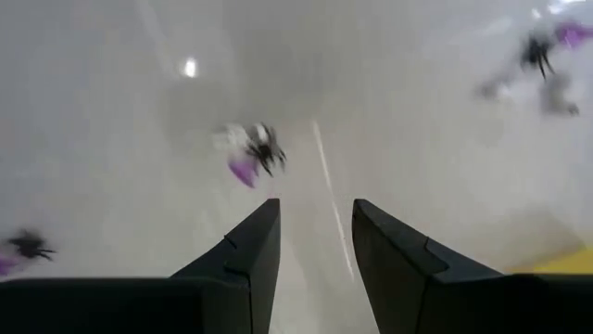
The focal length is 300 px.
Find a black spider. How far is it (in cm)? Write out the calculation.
Position in the image: (30, 242)
Edges: (22, 256), (42, 238)
Span in pixels = √((42 - 22)² + (256 - 238)²) = 27 px
Real span ≈ 1.9 cm
Depth = focal length × real span / span in pixels = 300 × 1.9 / 27 = 21.1 cm
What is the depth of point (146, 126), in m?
0.20
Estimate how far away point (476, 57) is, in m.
0.22
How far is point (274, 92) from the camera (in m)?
0.20
